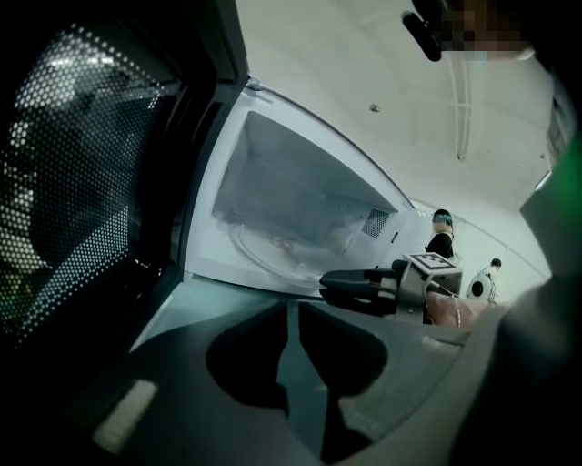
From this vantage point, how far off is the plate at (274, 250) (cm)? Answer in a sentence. The distance between the lens and the plate at (274, 250) is 26.3 centimetres.
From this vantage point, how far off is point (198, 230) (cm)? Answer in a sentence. The distance between the lens and point (198, 230) is 13.3 centimetres.
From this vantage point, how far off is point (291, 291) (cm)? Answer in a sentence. The distance between the lens and point (291, 291) is 21.5 centimetres.
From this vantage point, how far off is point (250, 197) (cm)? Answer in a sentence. The distance between the lens and point (250, 197) is 38.3 centimetres.
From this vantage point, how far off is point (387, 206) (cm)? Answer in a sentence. The distance between the lens and point (387, 206) is 21.5 centimetres.
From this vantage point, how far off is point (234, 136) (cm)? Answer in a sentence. The distance between the lens and point (234, 136) is 11.4 centimetres.
